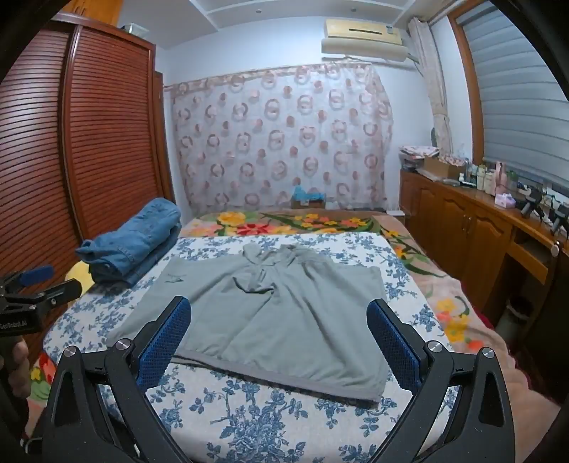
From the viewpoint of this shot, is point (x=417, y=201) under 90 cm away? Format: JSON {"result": false}
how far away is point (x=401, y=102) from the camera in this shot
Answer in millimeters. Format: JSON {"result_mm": 1683}
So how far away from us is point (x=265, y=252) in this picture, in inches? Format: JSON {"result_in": 18.4}
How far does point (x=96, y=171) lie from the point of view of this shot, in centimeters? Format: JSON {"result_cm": 75.0}
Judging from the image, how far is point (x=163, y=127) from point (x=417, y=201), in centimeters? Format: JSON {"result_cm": 262.4}
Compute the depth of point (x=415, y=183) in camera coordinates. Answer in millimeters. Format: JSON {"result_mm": 1686}
